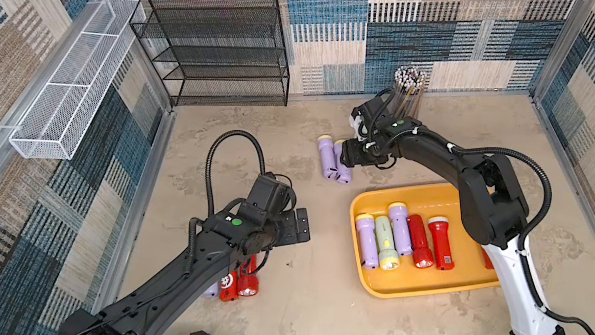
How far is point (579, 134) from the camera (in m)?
1.066
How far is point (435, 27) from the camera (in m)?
1.084
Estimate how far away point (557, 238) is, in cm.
92.6
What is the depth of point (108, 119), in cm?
96.2
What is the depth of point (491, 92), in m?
1.262
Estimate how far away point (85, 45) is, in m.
0.865
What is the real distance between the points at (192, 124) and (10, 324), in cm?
62.6
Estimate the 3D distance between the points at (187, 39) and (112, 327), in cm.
83.5
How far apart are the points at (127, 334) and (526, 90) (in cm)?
124.1
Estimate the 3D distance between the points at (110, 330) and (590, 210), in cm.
109.1
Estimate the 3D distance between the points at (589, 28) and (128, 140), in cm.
126.1
